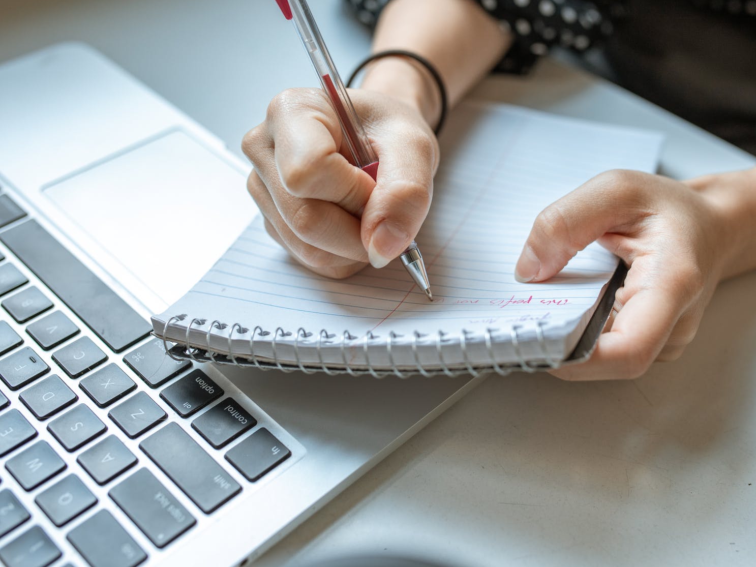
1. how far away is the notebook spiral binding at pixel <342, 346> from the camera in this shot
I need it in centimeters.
31 centimeters, roughly.
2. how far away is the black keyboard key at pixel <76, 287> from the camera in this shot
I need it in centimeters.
37 centimeters, roughly.
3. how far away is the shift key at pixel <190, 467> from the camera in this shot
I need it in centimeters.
31 centimeters, roughly.
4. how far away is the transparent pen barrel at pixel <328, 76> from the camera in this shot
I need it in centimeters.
35 centimeters, roughly.
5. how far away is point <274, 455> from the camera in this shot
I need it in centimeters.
32 centimeters, roughly.
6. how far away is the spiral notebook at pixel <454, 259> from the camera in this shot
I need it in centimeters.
37 centimeters, roughly.
